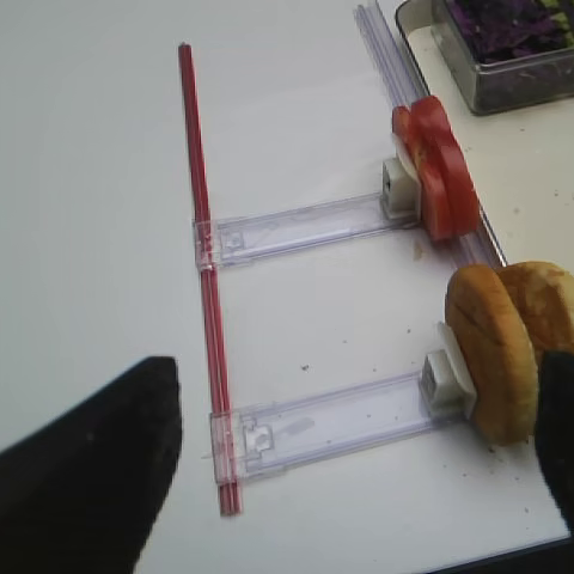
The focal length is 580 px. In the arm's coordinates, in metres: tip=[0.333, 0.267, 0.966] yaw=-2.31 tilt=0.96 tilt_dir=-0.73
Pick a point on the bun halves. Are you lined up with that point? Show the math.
Bun halves: pixel (517, 347)
Where the gripper would land, going straight down: (359, 546)
Offset right in the image: about 0.069 m
Offset up in the image: about 0.063 m
Image right, in the arm's axes = (cos(yaw), sin(yaw)) = (cos(-2.31), sin(-2.31)) = (-0.674, -0.739)
Image up, in the arm's axes = (-sin(yaw), cos(yaw)) = (0.739, -0.674)
Move = offset right * image right + offset up * image up = 0.069 * (-0.674, -0.739) + 0.063 * (0.739, -0.674) = (0.000, -0.093) m
New position = tip + move = (0.333, 0.267) + (0.000, -0.093) = (0.333, 0.174) m
Length of the move = sqrt(0.000^2 + (-0.093)^2) = 0.093 m
Lined up (within 0.02 m)? 0.093 >= 0.02, so no
